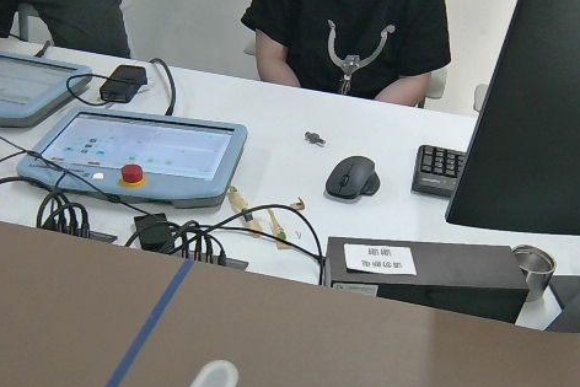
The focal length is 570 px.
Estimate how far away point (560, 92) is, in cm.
49.7
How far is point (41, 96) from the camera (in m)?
0.962
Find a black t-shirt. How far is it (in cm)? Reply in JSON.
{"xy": [293, 6], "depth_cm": 143.8}
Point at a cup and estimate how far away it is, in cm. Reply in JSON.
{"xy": [536, 263], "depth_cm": 72.3}
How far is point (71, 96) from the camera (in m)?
1.037
